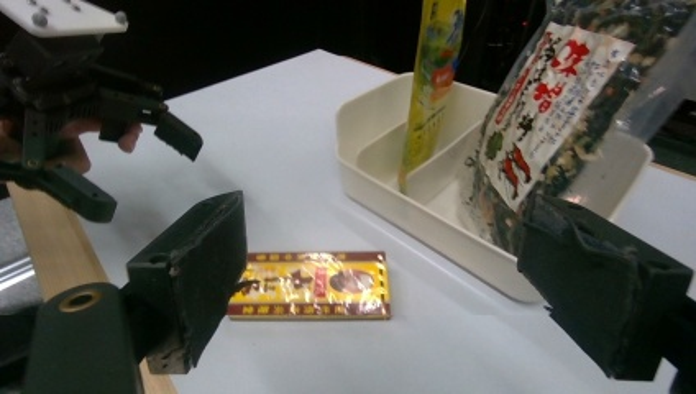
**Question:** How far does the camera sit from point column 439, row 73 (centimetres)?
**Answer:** Roughly 28.6 cm.

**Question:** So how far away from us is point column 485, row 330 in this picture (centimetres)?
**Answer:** It's roughly 25.9 cm from the lens.

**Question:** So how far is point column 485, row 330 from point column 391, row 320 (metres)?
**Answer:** Close to 0.068 m.

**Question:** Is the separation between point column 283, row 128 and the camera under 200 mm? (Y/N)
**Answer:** N

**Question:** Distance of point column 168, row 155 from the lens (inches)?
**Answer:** The camera is 17.7 in from point column 168, row 155.

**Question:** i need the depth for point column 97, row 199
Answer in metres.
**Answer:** Estimated at 0.209 m.

